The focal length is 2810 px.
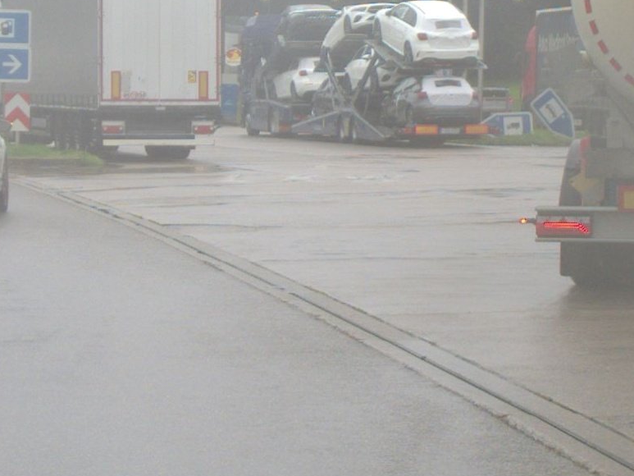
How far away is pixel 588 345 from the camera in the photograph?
16.9 meters

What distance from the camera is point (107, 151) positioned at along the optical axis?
2127 inches

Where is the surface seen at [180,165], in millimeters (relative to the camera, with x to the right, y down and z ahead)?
(-2770, -1463, 57291)

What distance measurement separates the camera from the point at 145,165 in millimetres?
57271

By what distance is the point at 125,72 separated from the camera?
56780 mm

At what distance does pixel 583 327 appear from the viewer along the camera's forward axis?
17982 millimetres

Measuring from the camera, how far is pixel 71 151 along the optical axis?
2116 inches

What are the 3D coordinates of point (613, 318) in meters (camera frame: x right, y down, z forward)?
(2.07, 0.56, 19.95)

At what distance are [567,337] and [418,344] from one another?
3.69 feet

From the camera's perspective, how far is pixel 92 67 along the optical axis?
5701 cm

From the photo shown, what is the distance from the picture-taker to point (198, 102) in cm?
5732

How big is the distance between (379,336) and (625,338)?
59.1 inches

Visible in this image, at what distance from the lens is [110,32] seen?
5710 centimetres

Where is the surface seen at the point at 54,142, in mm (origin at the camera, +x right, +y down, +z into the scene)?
(-5262, -1901, 56153)
